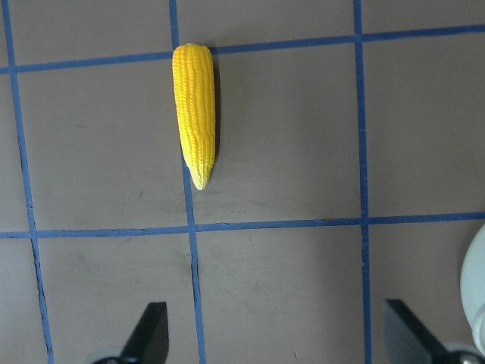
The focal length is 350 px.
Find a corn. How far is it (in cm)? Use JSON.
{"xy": [192, 67], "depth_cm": 43.0}
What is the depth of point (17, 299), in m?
0.534
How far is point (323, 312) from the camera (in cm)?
49.5
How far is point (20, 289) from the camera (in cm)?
53.2
